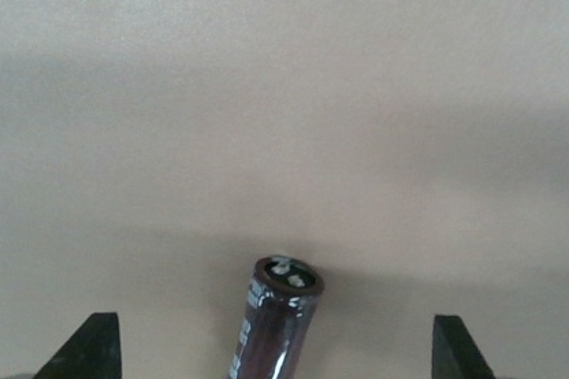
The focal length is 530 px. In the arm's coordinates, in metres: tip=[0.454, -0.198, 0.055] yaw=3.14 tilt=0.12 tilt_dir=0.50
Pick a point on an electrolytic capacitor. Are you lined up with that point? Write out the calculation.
Electrolytic capacitor: pixel (268, 341)
Going straight down, the gripper lands at: (292, 292)
Offset right in the picture ≈ -0.009 m
Offset up in the picture ≈ -0.019 m
Picture right, in the arm's axes = (cos(yaw), sin(yaw)) = (cos(3.14), sin(3.14)) = (-1.000, 0.002)
Picture up, in the arm's axes = (-sin(yaw), cos(yaw)) = (-0.002, -1.000)
Move = offset right × picture right + offset up × picture up = -0.009 × (-1.000, 0.002) + (-0.019) × (-0.002, -1.000) = (0.009, 0.019) m
Target = tip + move = (0.454, -0.198) + (0.009, 0.019) = (0.463, -0.179) m
Distance to move = √(0.009² + 0.019²) = 0.021 m
Lined up (within 0.02 m)? 0.021 ≥ 0.02, so no
